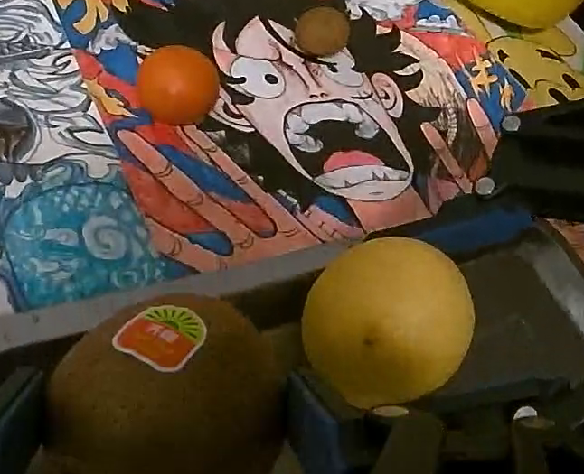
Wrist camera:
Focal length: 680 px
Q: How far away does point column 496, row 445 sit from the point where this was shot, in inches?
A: Approximately 4.0 in.
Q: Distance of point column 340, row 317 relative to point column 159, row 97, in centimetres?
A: Approximately 12.1 cm.
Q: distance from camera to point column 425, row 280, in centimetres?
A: Approximately 19.7 cm.
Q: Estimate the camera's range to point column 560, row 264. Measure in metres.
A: Approximately 0.323 m.
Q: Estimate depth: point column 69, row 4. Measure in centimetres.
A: Approximately 28.1 cm.
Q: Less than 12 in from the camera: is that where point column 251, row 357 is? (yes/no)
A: Yes.
